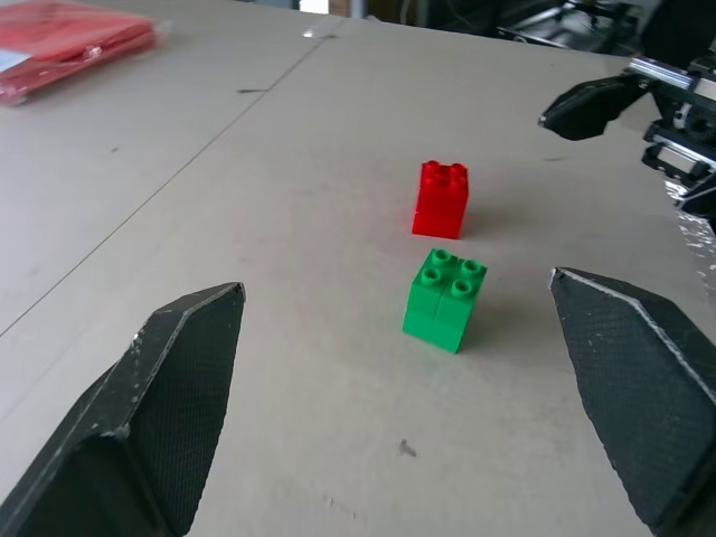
Q1. is the point at (x=418, y=398) closer than 10 cm to the camera
A1. No.

Q2. The point at (x=96, y=34) closer than 90 cm to the lens?
A2. Yes.

Q3. The point at (x=294, y=363) is how far from the camera?
A3. 22.6 cm.

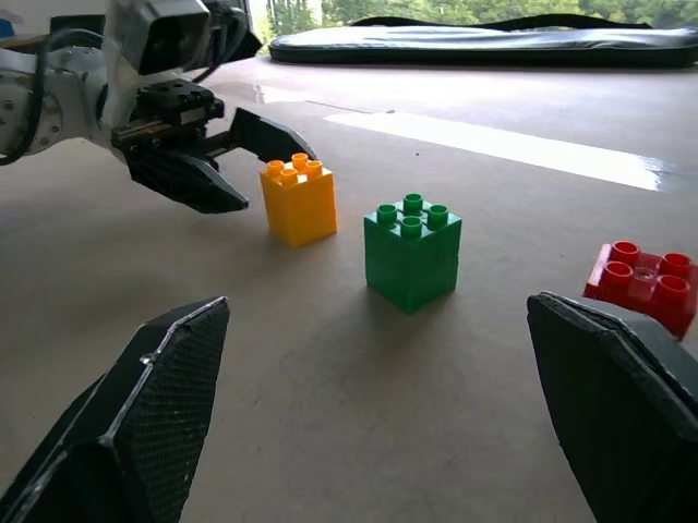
Q4. is the point at (x=484, y=379) closer than 7 cm to the camera
A4. No.

Q5. The point at (x=455, y=267) closer than 30 cm to the lens?
A5. Yes.

Q6. The point at (x=327, y=441) is how far from the camera?
A6. 14.4 cm.

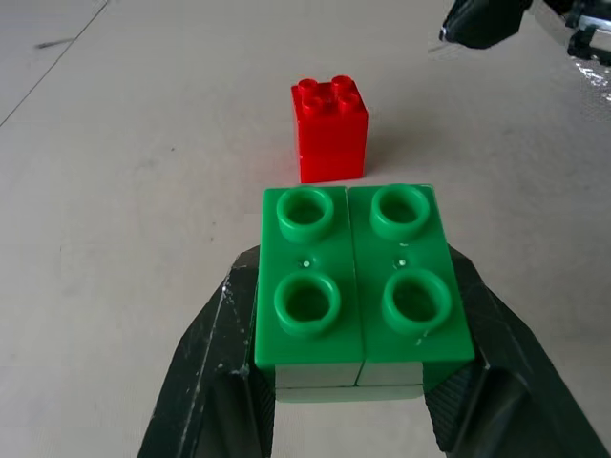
Q7. is the point at (x=98, y=179) closer than 41 cm to the camera
A7. Yes.

Q8. The point at (x=321, y=382) closer than 5 cm to the lens?
A8. No.

Q9. The point at (x=159, y=225) is how far from the camera?
A9. 17.7 cm.

